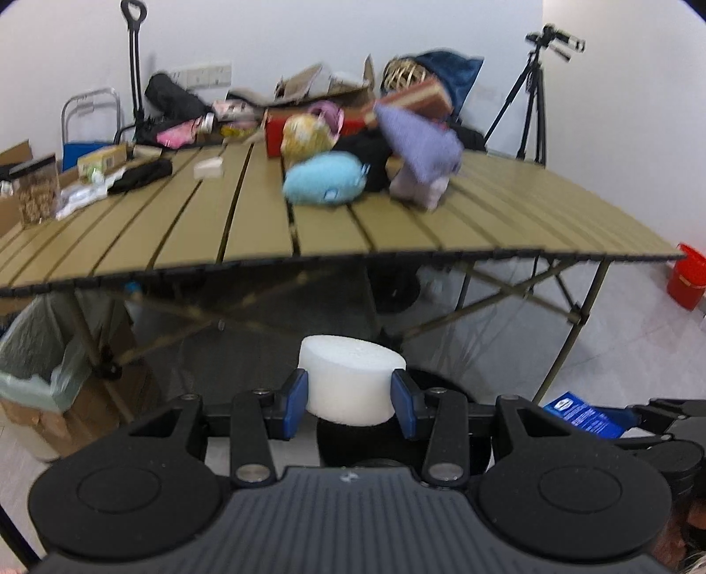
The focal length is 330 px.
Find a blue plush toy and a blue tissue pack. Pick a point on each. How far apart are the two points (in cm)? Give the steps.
Blue plush toy: at (332, 178), depth ≈ 31.2 cm
Blue tissue pack: at (567, 407), depth ≈ 21.7 cm
Gap in the image plane ≈ 28.7 cm
Depth gap = 31.2 - 21.7 = 9.5 cm
Straight-line distance = √(gap in the image plane² + depth gap²) = √(28.7² + 9.5²) = 30.2 cm
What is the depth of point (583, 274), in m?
1.312
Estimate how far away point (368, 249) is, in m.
0.259
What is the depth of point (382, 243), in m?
0.270
